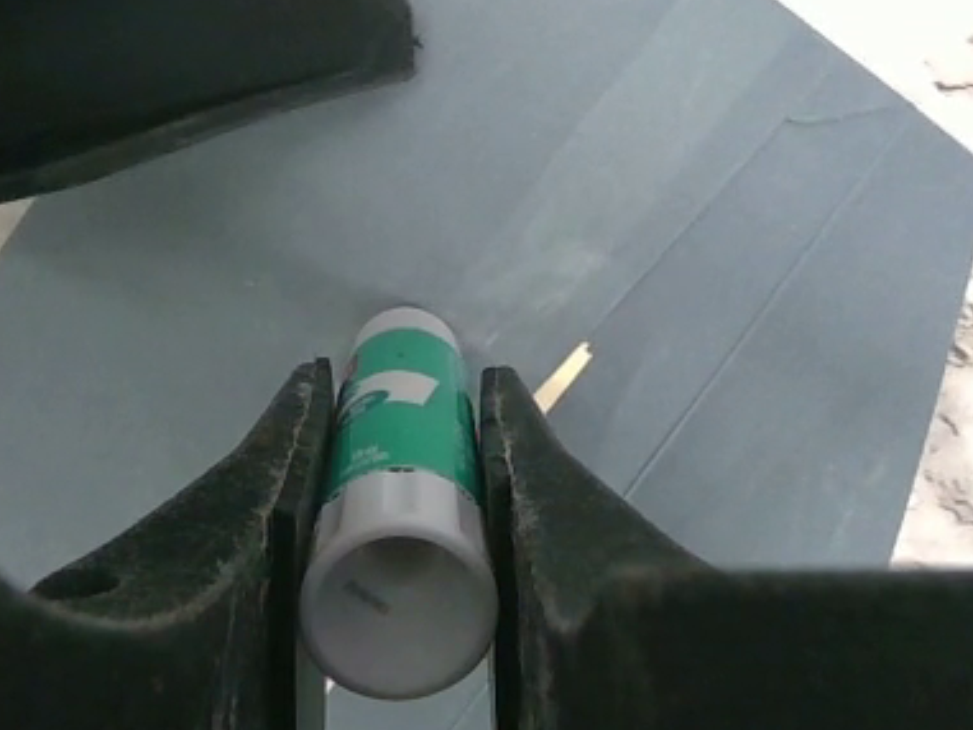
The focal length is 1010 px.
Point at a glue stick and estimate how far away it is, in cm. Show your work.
Position in the image: (399, 606)
Endpoints: (325, 502), (478, 502)
Size in pixels = 478 − 325 = 153 px
Real size ≈ 1.6 cm
Depth = focal length × real size / size in pixels = 1010 × 1.6 / 153 = 10.6 cm
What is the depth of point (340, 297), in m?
0.168
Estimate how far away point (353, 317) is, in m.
0.169
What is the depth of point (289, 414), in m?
0.125
